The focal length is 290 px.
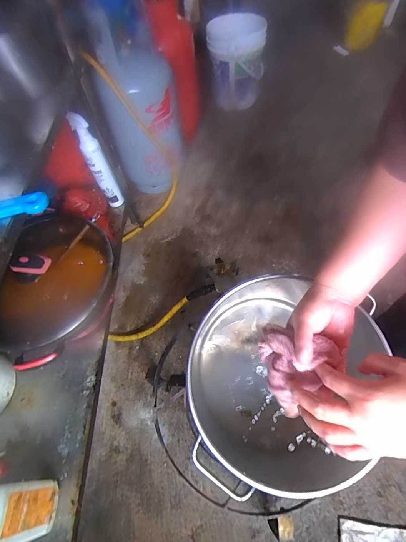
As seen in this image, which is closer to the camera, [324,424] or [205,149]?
[324,424]

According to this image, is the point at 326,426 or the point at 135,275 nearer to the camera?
the point at 326,426

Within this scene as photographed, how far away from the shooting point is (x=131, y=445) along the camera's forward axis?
80.9 centimetres

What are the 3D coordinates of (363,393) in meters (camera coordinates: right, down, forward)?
(0.157, 0.120, 0.279)

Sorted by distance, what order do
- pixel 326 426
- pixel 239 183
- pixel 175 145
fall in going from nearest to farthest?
pixel 326 426 < pixel 175 145 < pixel 239 183

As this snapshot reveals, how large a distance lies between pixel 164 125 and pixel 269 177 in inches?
22.91

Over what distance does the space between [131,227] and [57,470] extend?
2.956ft

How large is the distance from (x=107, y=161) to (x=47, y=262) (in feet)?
1.606

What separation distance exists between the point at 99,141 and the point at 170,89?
355 millimetres

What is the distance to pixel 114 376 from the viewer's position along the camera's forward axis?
920mm

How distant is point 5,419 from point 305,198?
128.5cm

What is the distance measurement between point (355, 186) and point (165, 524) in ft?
4.344

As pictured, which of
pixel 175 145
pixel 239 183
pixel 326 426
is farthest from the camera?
pixel 239 183

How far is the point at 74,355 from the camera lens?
791 millimetres

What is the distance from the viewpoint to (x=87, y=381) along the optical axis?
0.755 metres

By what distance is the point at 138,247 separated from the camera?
3.935 ft

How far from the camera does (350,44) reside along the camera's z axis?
1807mm

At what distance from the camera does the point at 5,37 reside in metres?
0.574

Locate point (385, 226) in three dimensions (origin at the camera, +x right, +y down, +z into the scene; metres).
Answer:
(0.219, -0.053, 0.343)

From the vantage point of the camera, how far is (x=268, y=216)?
1.210 metres

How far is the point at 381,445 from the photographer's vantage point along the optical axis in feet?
0.933

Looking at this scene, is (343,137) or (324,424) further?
(343,137)

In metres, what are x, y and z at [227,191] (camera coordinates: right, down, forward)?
(0.114, -0.378, 1.352)
